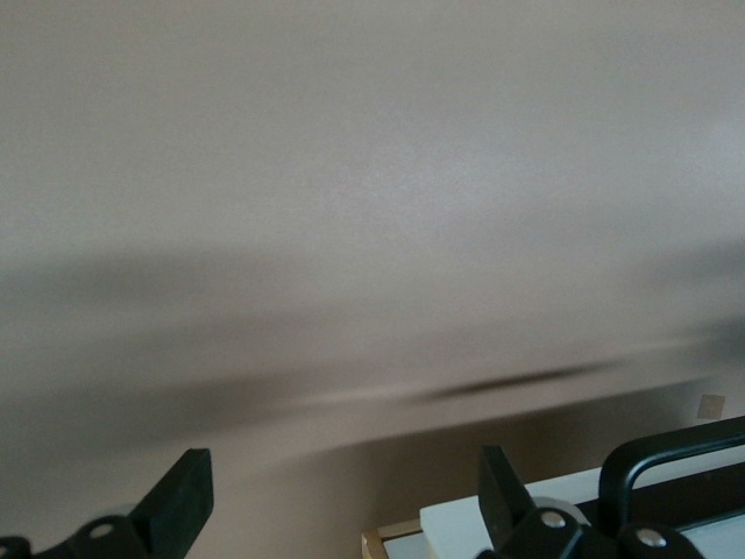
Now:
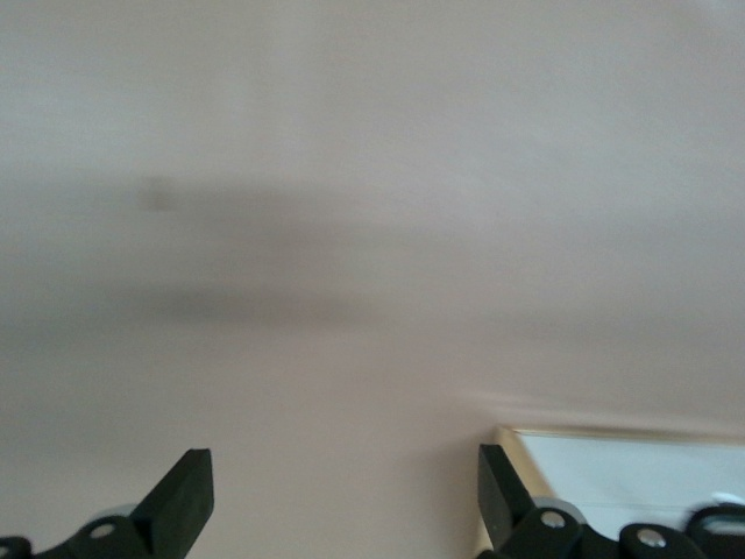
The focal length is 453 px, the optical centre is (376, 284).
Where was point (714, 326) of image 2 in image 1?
[596, 345]
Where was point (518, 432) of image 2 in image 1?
[391, 542]
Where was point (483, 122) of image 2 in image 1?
[236, 135]
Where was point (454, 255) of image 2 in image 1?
[240, 325]
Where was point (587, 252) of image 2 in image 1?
[422, 285]
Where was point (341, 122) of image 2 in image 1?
[7, 161]
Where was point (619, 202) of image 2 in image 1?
[448, 214]
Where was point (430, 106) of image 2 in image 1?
[149, 122]
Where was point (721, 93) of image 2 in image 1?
[534, 67]
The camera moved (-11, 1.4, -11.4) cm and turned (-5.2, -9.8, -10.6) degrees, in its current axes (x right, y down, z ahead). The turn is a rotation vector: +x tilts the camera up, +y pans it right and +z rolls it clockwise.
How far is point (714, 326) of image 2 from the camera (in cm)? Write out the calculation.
Match in image 1: (596, 345)
Lens distortion: small
With the camera's turn undone = (596, 345) rotated by (5.2, 9.8, 10.6) degrees = (684, 358)
Shift in y = 358 - 326 = 32 px
Pixels from centre = 358 - 284 = 74 px
Depth = (focal length * move down - pixels from centre * move ahead) / shift = (453 * 1.4 - 74 * (-11.4)) / 32 = (634.2 - (-843.6)) / 32 = 1477.8 / 32 = 46.2 cm
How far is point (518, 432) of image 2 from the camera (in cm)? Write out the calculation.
Match in image 1: (391, 542)
Lens distortion: small
With the camera's turn undone = (391, 542) rotated by (5.2, 9.8, 10.6) degrees = (424, 498)
Shift in x = 424 - 518 = -94 px
Pixels from centre = 424 - 376 = 48 px
Depth = (focal length * move right - pixels from centre * move ahead) / shift = (453 * (-11) - 48 * (-11.4)) / (-94) = (-4983 - (-547.2)) / (-94) = -4435.8 / (-94) = 47.2 cm
